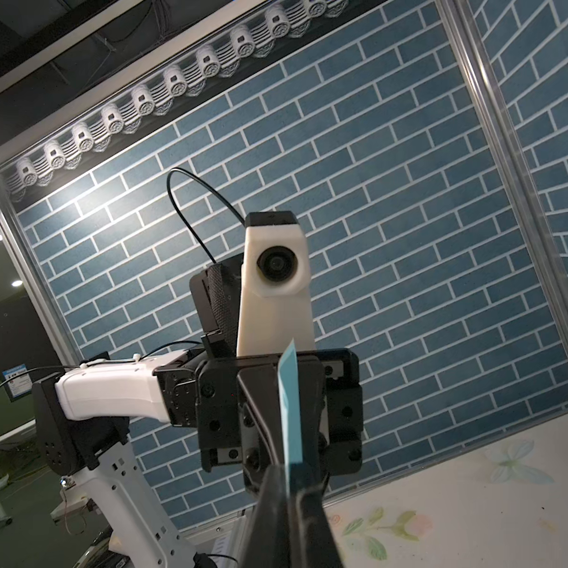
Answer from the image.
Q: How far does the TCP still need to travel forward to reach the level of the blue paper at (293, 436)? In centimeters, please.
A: 1.2 centimeters.
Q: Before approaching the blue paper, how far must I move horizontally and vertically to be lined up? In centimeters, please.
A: Right: 0.3 centimeters, up: 0.2 centimeters.
